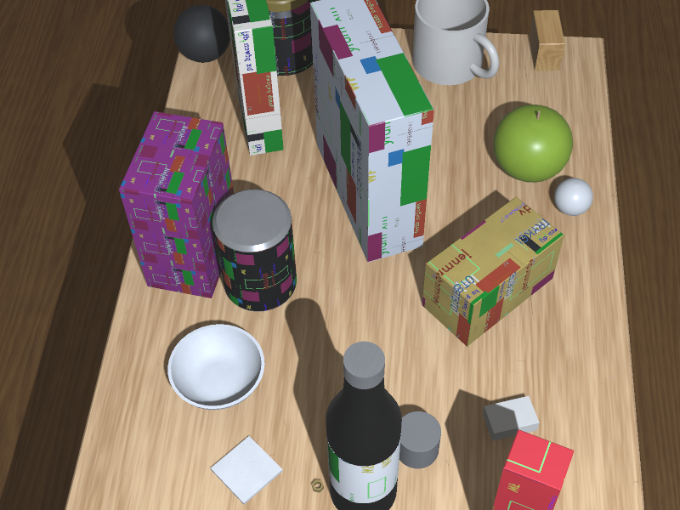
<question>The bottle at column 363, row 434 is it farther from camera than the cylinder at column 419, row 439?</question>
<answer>no</answer>
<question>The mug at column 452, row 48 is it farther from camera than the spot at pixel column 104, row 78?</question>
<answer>no</answer>
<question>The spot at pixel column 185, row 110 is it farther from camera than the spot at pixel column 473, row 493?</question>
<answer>yes</answer>
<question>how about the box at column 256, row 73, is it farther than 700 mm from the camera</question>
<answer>yes</answer>
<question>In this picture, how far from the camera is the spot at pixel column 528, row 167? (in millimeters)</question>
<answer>approx. 1095 mm</answer>
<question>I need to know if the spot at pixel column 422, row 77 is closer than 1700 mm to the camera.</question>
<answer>yes</answer>
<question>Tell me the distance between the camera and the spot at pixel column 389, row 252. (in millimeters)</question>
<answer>approx. 1082 mm</answer>
